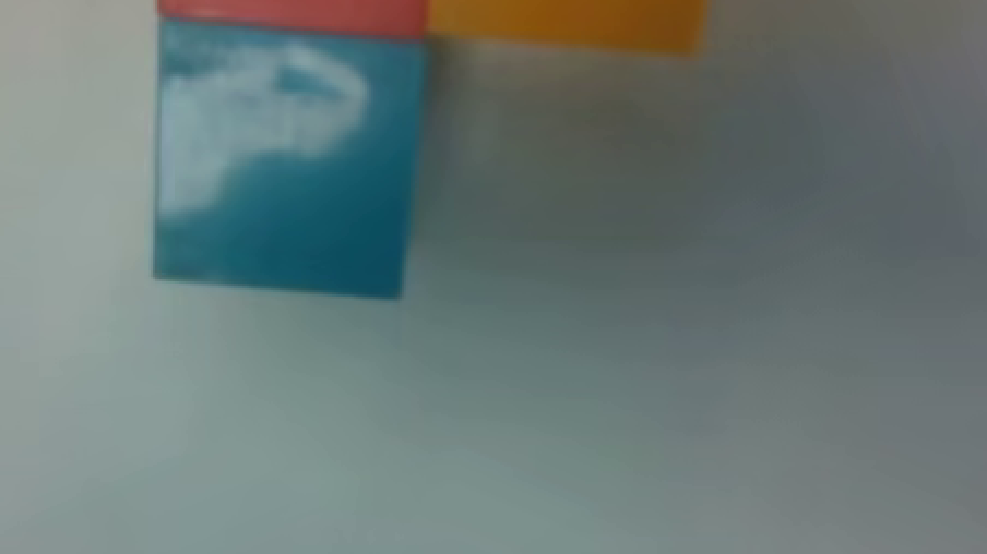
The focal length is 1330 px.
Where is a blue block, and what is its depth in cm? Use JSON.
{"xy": [287, 127], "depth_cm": 20.2}
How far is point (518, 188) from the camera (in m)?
0.25
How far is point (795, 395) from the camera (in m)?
0.25
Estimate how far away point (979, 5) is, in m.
0.23
